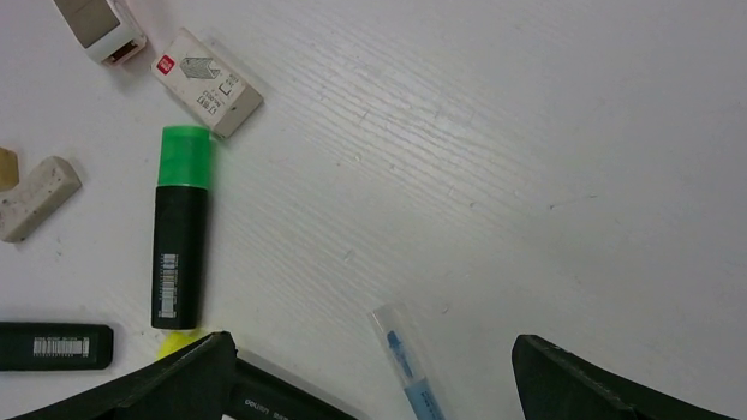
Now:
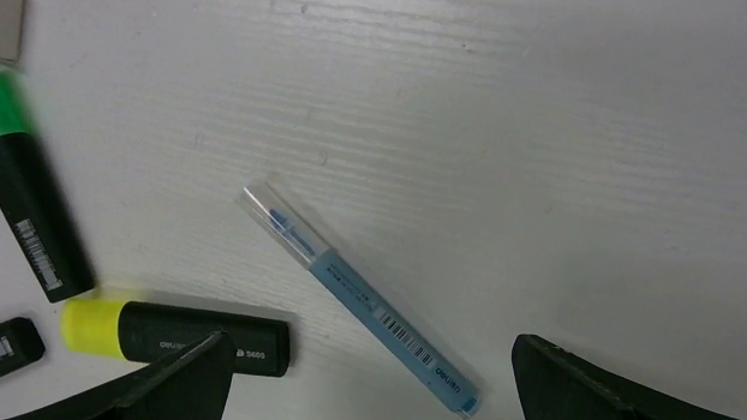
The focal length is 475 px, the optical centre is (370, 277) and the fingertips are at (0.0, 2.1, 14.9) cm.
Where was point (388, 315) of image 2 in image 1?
out of view
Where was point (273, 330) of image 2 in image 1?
out of view
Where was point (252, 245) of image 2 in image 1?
[359, 350]
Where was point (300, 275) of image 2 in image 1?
[392, 388]
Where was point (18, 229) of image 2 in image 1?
[162, 259]
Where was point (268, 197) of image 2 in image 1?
[392, 321]
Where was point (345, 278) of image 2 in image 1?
[432, 405]
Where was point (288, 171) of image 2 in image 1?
[414, 307]
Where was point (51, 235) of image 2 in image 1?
[183, 274]
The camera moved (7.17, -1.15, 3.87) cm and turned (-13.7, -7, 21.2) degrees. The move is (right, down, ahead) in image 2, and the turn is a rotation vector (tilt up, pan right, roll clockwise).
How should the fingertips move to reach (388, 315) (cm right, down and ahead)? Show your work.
Same point in image 1: out of view, so can't triangulate
Estimated depth ≈ 17.3 cm
Right of the camera = (x - centre x) · depth / focal length = (388 - 370) · 17.3 / 475 = 0.7 cm
Down from the camera = (y - centre y) · depth / focal length = (315 - 277) · 17.3 / 475 = 1.4 cm
From the fingertips = (right, down, depth) - fingertips = (0.7, 1.4, 17.3) - (0.0, 2.1, 14.9) = (0.7, -0.7, 2.4) cm
If I closed now, would that point be between the fingertips? no
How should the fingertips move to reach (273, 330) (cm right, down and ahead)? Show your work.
Same point in image 1: out of view, so can't triangulate
Estimated depth ≈ 18.6 cm
Right of the camera = (x - centre x) · depth / focal length = (273 - 370) · 18.6 / 475 = -3.8 cm
Down from the camera = (y - centre y) · depth / focal length = (330 - 277) · 18.6 / 475 = 2.1 cm
From the fingertips = (right, down, depth) - fingertips = (-3.8, 2.1, 18.6) - (0.0, 2.1, 14.9) = (-3.8, 0.0, 3.7) cm
If I closed now, would that point be between the fingertips? no
